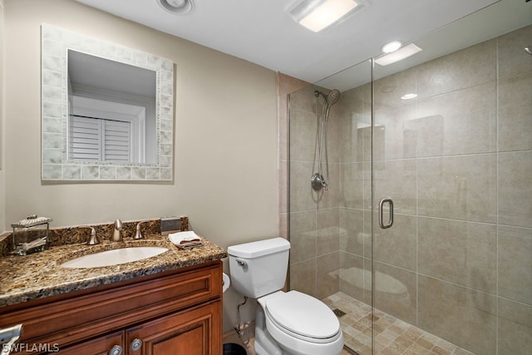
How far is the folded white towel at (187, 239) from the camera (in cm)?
128.4
